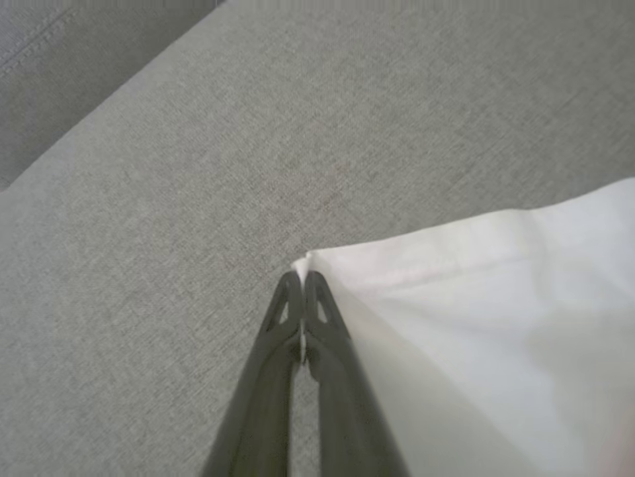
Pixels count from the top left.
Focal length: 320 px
- Estimate, in the real 3D scene, the distance from the white panel at pixel (507, 298) to point (548, 104).
- A string stretched from the white panel at pixel (507, 298) to point (548, 104) would measure 8.0 centimetres.
- What's the depth to point (208, 164)?
- The range from the camera to point (208, 164) is 14.1 centimetres.
- Under 5 centimetres from the camera, the white panel at pixel (507, 298)?
- no
- ok so point (67, 320) and point (83, 53), which one is further away from the camera in this shot
- Comparing point (83, 53) and point (67, 320), the more distant object is point (83, 53).
- Would you say point (199, 133) or point (563, 348) is farther from the camera?
- Of the two, point (199, 133) and point (563, 348), the farther is point (199, 133).
- How far is point (548, 104) from me, looking through this camera?
- From the lens, point (548, 104) is about 13.0 centimetres away.
- How far away from the viewer does point (521, 125) sit?
- Looking through the camera, point (521, 125) is about 12.9 centimetres away.
- how far is point (521, 125) from point (199, 133) in real life
- The distance separating point (199, 133) and point (521, 125) is roughly 13.4 centimetres.
